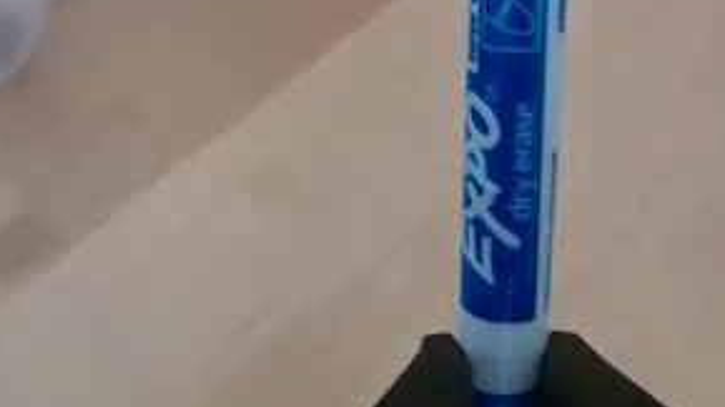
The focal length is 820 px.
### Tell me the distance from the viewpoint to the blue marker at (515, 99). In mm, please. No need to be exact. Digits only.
83

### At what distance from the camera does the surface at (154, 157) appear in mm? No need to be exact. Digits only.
197

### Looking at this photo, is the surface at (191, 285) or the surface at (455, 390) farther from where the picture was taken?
surface at (191, 285)

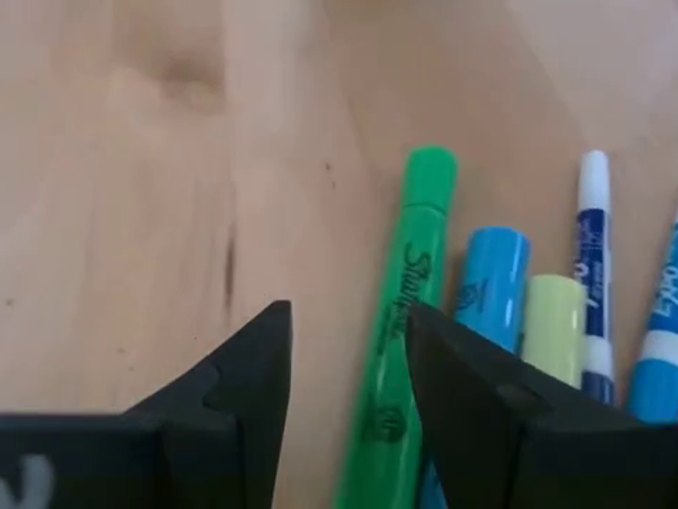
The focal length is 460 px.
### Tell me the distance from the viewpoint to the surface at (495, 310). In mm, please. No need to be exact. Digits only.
132

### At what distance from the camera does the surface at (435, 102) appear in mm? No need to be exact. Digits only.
193

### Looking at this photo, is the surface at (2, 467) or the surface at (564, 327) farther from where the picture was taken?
surface at (564, 327)

